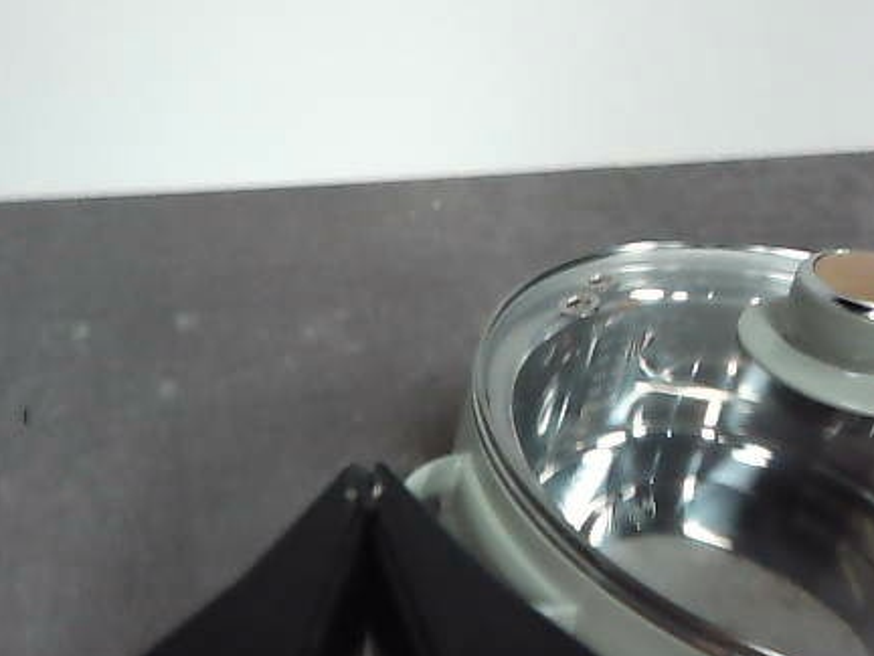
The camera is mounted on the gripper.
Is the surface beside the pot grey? Yes, the surface beside the pot is grey.
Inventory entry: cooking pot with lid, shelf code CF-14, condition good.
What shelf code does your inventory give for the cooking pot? CF-14
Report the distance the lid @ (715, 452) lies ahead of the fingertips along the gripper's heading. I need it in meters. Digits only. 0.250
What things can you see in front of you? I can see a pale pot with a clear lid and knob, a grey surface, a white background and my dark gripper tips.
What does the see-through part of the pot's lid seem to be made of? It seems to be made of glass.
